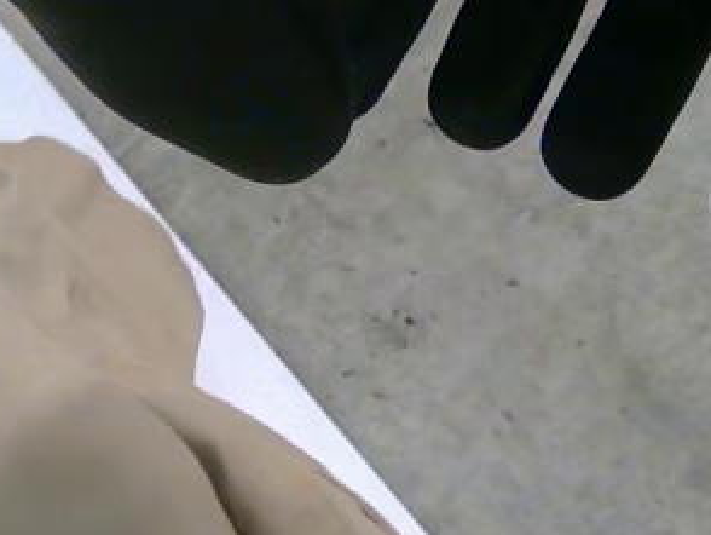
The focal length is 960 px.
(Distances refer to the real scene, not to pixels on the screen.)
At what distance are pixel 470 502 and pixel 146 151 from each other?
300 millimetres

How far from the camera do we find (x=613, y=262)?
530mm

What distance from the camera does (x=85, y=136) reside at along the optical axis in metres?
0.628

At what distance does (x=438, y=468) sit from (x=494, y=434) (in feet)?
0.134

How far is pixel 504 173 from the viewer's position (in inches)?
21.61

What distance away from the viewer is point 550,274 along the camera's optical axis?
21.40 inches

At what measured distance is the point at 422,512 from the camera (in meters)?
0.581

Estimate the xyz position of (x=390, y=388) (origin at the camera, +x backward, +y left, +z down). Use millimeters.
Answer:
(-583, -23, 73)

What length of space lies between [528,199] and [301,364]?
17.5cm

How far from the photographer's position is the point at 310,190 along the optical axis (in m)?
0.592

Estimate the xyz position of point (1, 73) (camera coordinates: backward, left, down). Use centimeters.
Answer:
(-61.6, 21.8, -12.1)

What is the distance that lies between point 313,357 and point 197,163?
0.143m

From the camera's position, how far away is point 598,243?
0.532 m

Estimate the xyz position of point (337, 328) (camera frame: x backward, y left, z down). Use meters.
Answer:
(-0.592, 0.010, 0.037)

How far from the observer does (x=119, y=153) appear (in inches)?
25.04

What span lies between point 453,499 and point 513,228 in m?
0.166

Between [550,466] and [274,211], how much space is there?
0.227 metres

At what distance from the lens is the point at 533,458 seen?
0.555 meters
